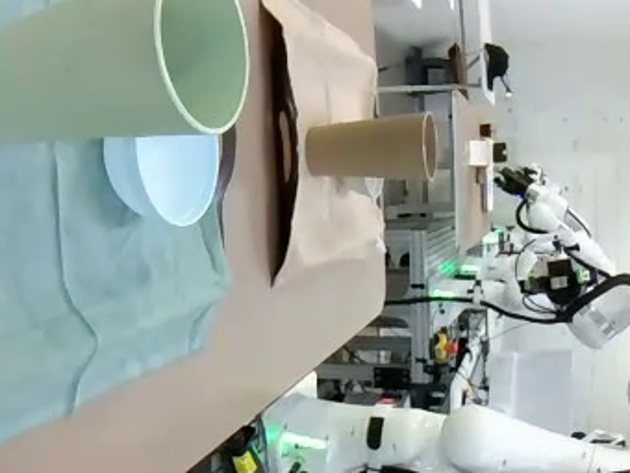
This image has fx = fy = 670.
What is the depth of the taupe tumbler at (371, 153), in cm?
84.3
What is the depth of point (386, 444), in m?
1.102
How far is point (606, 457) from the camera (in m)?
1.033
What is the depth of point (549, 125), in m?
4.493
